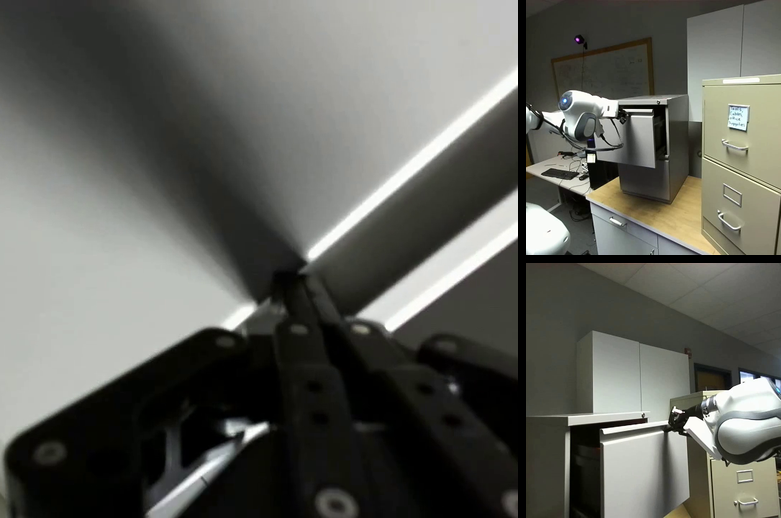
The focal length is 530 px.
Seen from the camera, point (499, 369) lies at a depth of 11.9 cm.
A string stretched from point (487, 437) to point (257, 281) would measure 10.8 cm.
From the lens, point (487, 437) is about 9.0 cm away.
